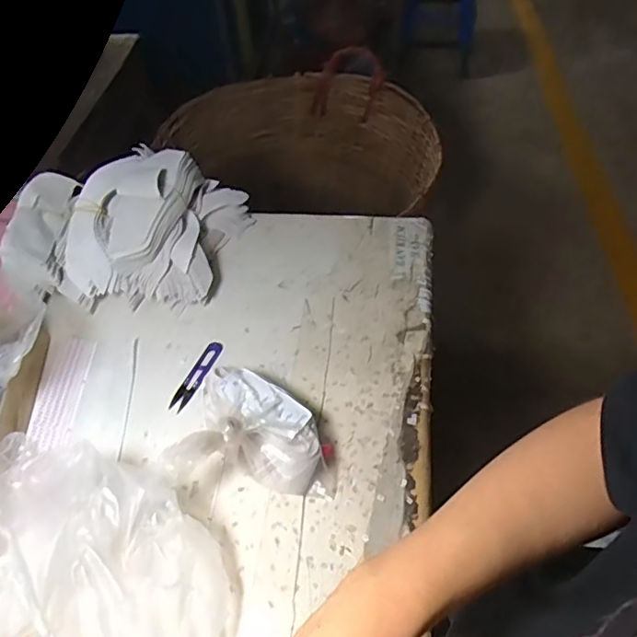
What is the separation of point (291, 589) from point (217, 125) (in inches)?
59.35

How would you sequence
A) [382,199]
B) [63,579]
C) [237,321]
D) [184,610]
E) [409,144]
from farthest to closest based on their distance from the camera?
[382,199] > [409,144] > [237,321] > [184,610] > [63,579]

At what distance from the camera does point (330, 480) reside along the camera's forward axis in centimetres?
60.2

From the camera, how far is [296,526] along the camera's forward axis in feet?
1.886

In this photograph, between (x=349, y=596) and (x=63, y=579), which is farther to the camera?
(x=63, y=579)

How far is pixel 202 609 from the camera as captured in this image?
52.0cm

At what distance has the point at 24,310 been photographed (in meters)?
0.736

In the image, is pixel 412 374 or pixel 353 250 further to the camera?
pixel 353 250

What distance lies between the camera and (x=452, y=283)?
1.690 m

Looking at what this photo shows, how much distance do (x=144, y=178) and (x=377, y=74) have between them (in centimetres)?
116.8

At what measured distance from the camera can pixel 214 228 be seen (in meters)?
0.830

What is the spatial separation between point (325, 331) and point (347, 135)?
3.979 feet

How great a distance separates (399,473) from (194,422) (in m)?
0.244

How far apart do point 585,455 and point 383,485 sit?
282 millimetres

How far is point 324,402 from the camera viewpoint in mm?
674

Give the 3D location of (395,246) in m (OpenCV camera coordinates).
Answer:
(0.117, -0.110, 0.845)

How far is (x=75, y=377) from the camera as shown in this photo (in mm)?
707

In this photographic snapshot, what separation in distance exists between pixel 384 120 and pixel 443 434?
3.136 ft

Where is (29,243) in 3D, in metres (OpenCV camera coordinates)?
(-0.401, -0.104, 0.769)

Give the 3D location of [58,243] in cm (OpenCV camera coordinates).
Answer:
(-37.2, -10.7, 79.2)

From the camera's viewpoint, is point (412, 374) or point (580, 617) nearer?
point (580, 617)

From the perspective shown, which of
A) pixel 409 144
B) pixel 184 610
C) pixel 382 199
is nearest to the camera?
pixel 184 610

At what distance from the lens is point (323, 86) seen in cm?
171.3
